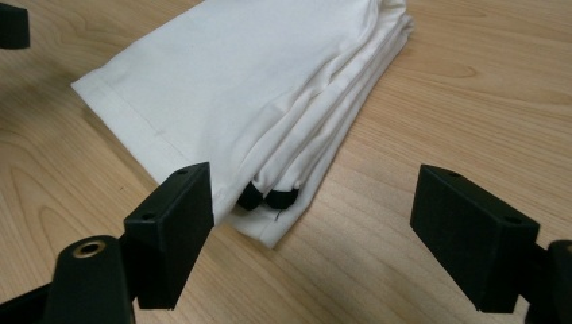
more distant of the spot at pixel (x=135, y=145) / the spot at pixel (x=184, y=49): The spot at pixel (x=184, y=49).
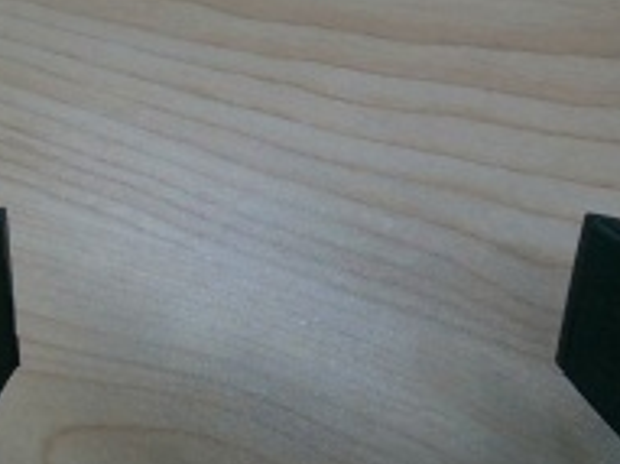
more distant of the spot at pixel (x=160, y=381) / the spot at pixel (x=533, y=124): The spot at pixel (x=533, y=124).
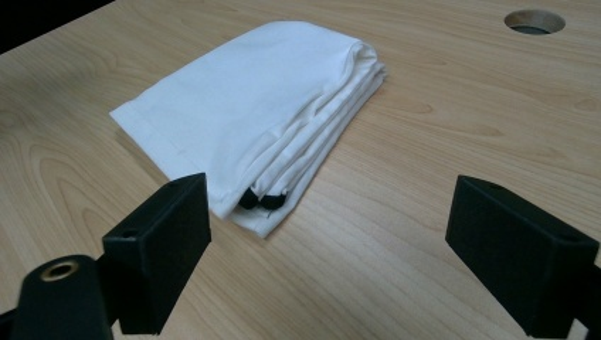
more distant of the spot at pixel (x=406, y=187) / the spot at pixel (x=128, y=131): The spot at pixel (x=128, y=131).
